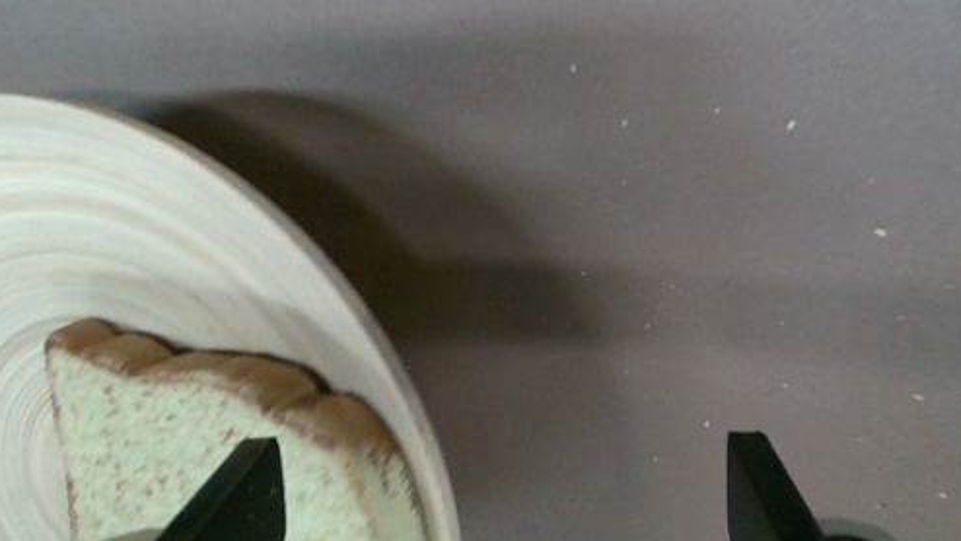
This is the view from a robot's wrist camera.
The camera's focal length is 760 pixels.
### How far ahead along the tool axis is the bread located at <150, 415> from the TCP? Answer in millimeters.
About 64 mm.

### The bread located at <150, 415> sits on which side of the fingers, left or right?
Left.

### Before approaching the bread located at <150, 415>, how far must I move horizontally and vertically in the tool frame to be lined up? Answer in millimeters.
113 mm left, 22 mm down.

